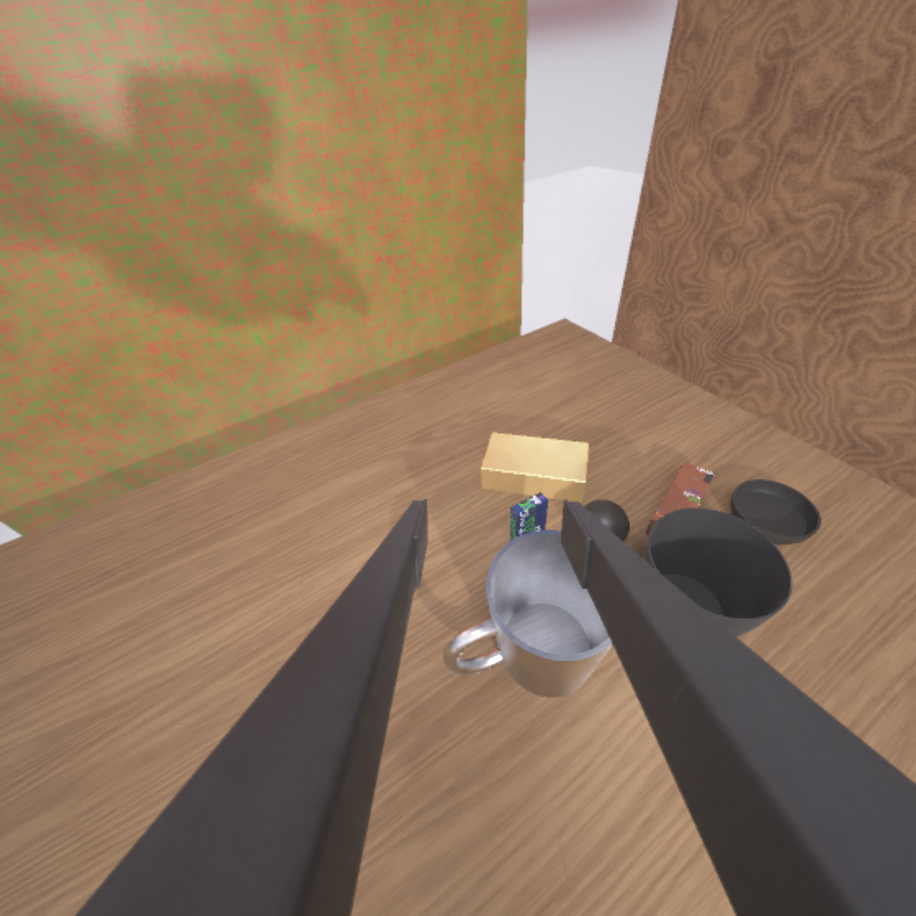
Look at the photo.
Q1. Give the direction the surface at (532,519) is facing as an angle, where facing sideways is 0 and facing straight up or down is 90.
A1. 0 deg

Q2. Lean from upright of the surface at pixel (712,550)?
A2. 10 deg

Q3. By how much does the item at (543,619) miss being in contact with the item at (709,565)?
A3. 3.0 centimetres

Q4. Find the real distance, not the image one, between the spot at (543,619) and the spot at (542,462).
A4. 14.5 centimetres

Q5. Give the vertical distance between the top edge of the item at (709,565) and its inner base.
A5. 7.1 centimetres

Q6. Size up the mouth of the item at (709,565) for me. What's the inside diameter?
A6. 7.9 centimetres

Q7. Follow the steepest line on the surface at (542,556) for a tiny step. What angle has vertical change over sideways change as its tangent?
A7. 86 deg

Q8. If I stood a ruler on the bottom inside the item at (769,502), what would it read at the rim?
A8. 1.2 centimetres

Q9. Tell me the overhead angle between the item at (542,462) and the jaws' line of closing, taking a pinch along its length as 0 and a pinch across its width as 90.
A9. 14 deg

